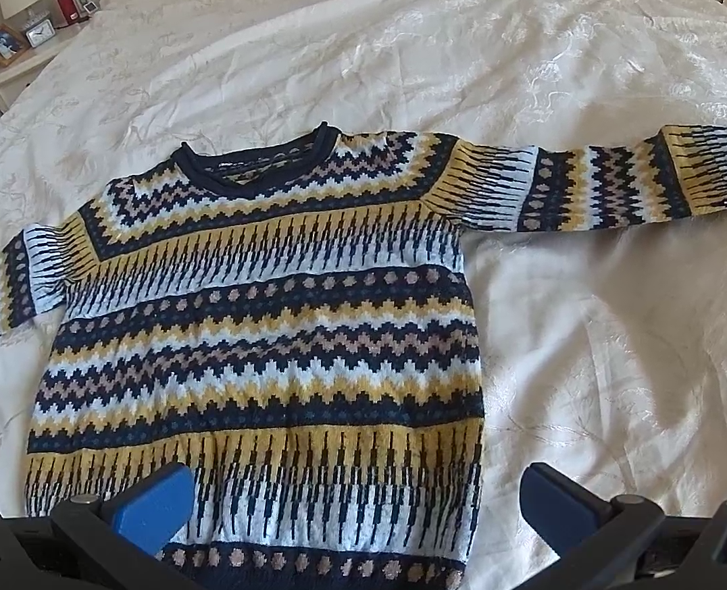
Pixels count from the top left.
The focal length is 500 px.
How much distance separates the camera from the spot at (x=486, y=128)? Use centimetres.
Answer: 54.4
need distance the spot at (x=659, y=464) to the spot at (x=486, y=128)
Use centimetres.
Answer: 40.3
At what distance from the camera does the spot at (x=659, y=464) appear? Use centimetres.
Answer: 28.7
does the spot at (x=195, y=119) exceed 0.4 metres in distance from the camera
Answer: yes
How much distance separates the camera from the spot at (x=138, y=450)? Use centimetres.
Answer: 34.7
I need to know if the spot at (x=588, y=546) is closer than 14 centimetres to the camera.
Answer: yes
